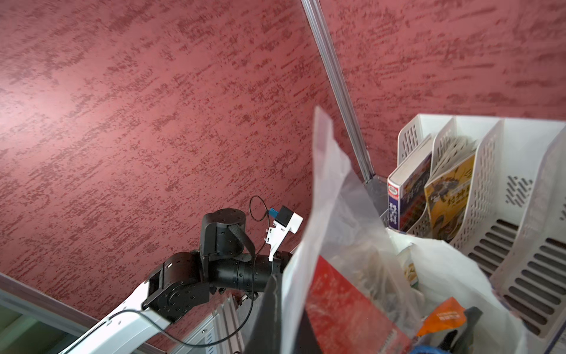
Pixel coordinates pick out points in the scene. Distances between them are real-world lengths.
the point at (363,123) / the point at (67,214) distance - 89.7 cm
viewer distance to the point at (130,105) - 47.7 cm
depth to the point at (67,214) - 48.5 cm
more distant of the point at (363,123) / the point at (236,85) - The point at (363,123)
measured depth of the point at (50,130) - 43.2 cm
